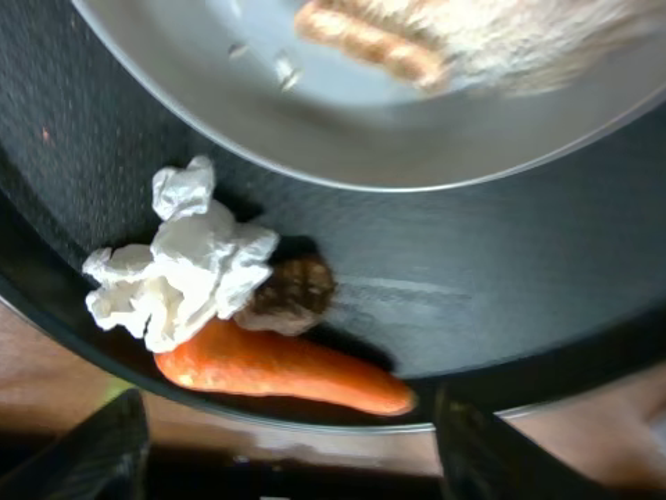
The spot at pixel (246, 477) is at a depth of 299 millimeters.
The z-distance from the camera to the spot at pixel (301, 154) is 148 millimeters.
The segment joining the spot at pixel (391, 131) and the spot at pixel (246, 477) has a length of 253 millimeters.
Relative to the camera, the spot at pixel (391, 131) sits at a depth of 158 millimeters.
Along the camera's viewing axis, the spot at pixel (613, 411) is 327 millimeters out.
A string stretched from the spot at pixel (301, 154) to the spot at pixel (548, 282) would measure 145 millimeters.
